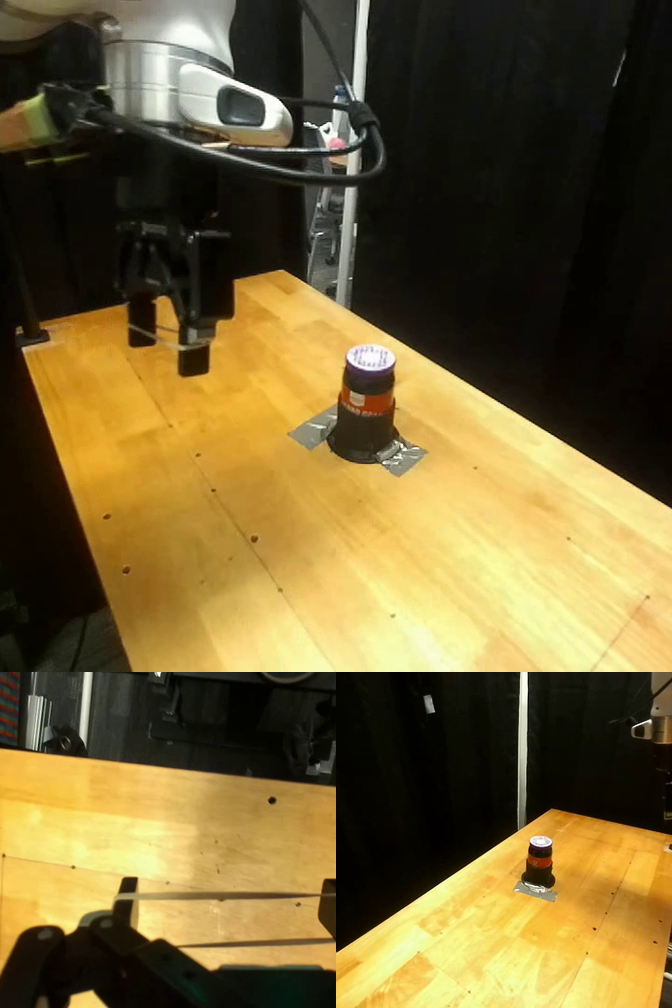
Operator: What depth does the camera see pixel (30, 949) at?
Robot: 10 centimeters
Operator: Give an estimate of the distance between pixel (74, 847) and the pale elastic located at (221, 896).
Robot: 20 centimeters
Operator: How far from the camera would you say the pale elastic located at (221, 896) is?
Robot: 42 centimeters
Operator: How far is pixel (272, 858) from me, looking through this camera?
Robot: 41 centimeters
